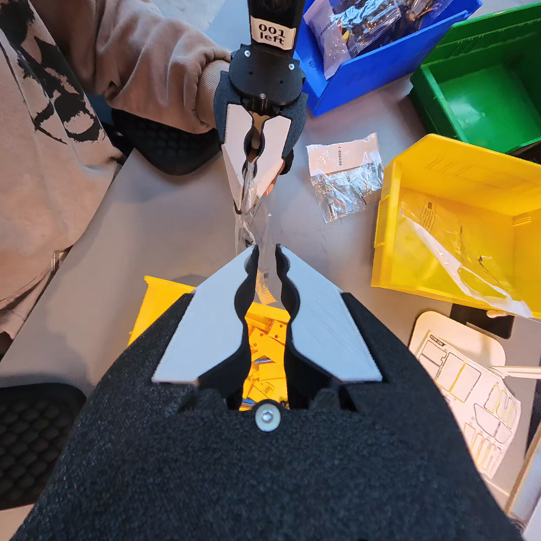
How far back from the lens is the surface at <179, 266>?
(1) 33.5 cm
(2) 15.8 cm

(1) 33.5 cm

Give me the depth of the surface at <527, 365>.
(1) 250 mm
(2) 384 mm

(2) 384 mm

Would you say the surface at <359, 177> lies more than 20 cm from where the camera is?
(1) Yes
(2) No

(1) Yes

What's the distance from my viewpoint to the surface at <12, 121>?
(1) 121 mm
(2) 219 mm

(2) 219 mm

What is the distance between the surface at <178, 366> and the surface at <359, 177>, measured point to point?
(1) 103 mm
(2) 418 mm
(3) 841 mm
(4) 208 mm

(2) 418 mm

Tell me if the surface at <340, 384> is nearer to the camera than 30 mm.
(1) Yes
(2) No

(2) No

